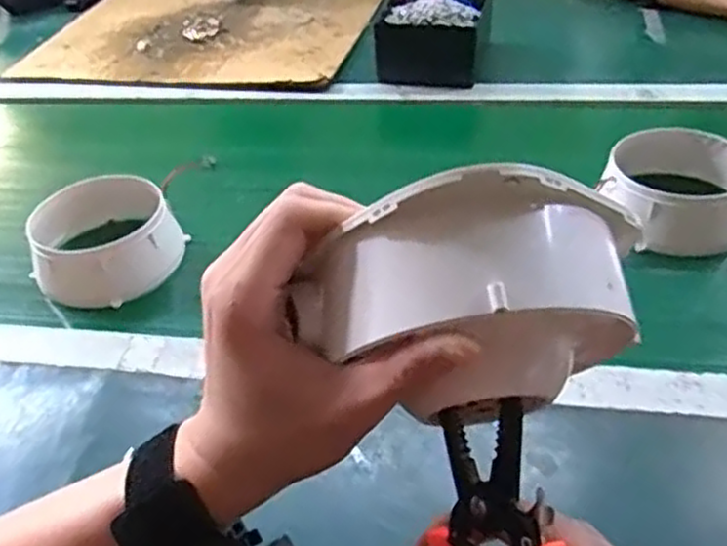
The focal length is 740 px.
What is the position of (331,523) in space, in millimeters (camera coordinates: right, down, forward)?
(-18, 142, 420)

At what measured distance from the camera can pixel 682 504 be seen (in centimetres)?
42.6

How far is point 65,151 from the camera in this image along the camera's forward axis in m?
0.855

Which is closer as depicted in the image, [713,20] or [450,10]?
[450,10]

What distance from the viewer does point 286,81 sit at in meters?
0.879

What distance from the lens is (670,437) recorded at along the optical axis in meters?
0.458

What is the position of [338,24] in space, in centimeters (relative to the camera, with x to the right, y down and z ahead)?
(-3.5, -33.8, 100.0)

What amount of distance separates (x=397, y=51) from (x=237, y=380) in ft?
2.154

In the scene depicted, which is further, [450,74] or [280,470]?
[450,74]

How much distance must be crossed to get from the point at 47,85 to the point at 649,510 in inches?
33.35

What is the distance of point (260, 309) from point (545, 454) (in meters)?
0.251

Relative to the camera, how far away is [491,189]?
259mm

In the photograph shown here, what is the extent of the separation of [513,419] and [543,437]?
0.623ft

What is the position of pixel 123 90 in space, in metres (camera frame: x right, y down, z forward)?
(-0.301, -0.229, 0.916)

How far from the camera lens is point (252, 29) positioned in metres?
1.024

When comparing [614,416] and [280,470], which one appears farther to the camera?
[614,416]

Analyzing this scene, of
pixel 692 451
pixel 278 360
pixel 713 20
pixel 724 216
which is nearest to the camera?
pixel 278 360

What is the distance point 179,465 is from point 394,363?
0.363 ft

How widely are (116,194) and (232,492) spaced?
0.445 m

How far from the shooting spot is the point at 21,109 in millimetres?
909

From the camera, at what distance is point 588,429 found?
0.464 metres

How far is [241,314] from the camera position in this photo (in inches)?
10.86

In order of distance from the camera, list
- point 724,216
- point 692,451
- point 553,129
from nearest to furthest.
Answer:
point 692,451 → point 724,216 → point 553,129
